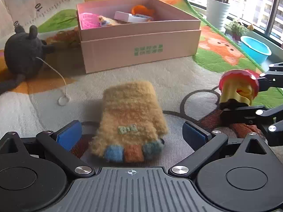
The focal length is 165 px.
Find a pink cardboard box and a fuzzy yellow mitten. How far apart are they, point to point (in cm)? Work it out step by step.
Pink cardboard box: at (139, 47), depth ≈ 23.8 cm
Fuzzy yellow mitten: at (130, 111), depth ≈ 15.3 cm
Offset across the image ≈ 7.9 cm
Depth offset = 23.8 − 15.3 = 8.5 cm
Distance = √(offset across the image² + depth offset²) = √(7.9² + 8.5²) = 11.6 cm
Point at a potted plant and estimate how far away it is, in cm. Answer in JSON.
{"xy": [218, 12], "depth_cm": 154.4}
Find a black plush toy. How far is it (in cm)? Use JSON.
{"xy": [23, 54], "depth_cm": 18.8}
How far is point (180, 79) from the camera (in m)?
0.234
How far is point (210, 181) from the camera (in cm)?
4.9
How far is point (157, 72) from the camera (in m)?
0.243
